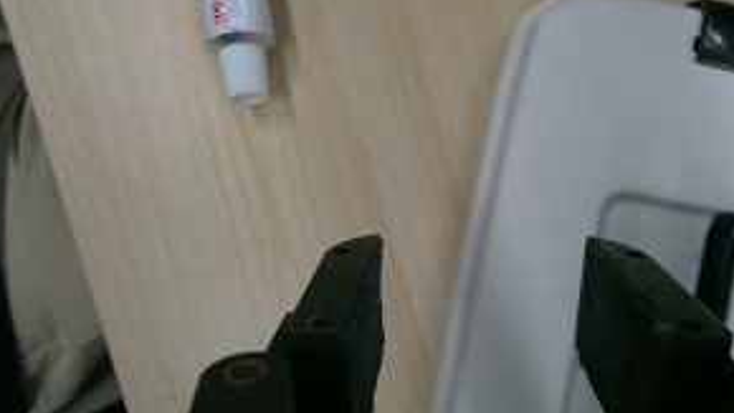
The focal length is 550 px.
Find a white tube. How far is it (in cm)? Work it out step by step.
Location: (236, 13)
Edge pixels: (203, 22), (268, 12)
Span in the image = √((268 - 203)² + (22 - 12)²) = 66 px
True span ≈ 2.0 cm
Depth = focal length · true span / span in the image = 550 · 2.0 / 66 = 16.7 cm
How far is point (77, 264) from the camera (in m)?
0.263
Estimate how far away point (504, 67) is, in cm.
18.1
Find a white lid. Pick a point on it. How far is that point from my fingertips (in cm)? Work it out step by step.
Where the fingertips would meet: at (470, 270), depth ≈ 11.2 cm
White lid: at (244, 57), depth ≈ 17.6 cm
Forward = object depth - fingertip depth = 17.6 - 11.2 = 6.4 cm
Right of the fingertips ≈ -6.7 cm
Down from the fingertips ≈ -6.4 cm
Distance = √(forward² + right² + down²) = √(6.4² + (-6.7)² + (-6.4)²) = 11.3 cm
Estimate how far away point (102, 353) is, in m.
0.286
